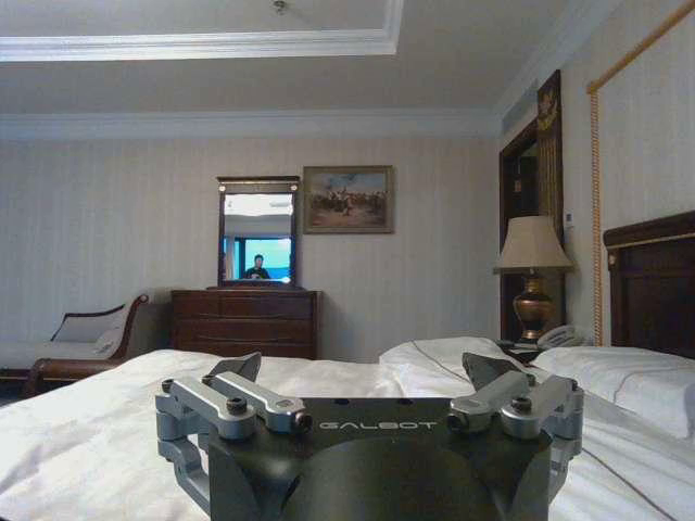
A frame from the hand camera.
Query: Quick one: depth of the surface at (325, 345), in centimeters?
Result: Its depth is about 362.4 centimeters.
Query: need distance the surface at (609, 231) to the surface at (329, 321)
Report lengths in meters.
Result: About 2.275 meters apart.
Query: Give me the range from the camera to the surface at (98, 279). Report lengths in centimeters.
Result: 372.0 centimeters or so.
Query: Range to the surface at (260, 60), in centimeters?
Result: Looks like 286.3 centimeters.
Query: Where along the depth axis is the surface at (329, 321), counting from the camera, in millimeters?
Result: Depth: 3635 millimeters.
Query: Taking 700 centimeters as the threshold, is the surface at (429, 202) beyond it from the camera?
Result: no
